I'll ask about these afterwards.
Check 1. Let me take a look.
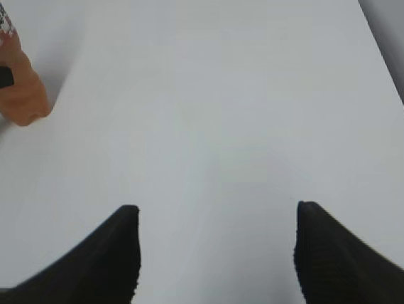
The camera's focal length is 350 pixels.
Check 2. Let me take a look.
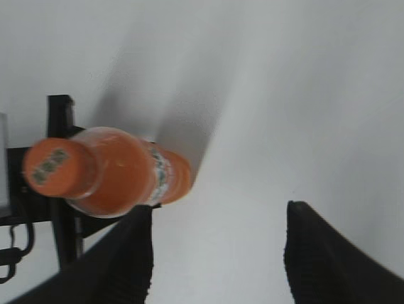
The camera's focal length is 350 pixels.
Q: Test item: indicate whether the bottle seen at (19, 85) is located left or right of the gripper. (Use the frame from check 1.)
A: Left
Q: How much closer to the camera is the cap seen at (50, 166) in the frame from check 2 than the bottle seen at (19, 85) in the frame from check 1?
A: 0.232 metres
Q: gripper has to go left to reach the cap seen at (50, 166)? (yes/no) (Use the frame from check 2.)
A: Yes
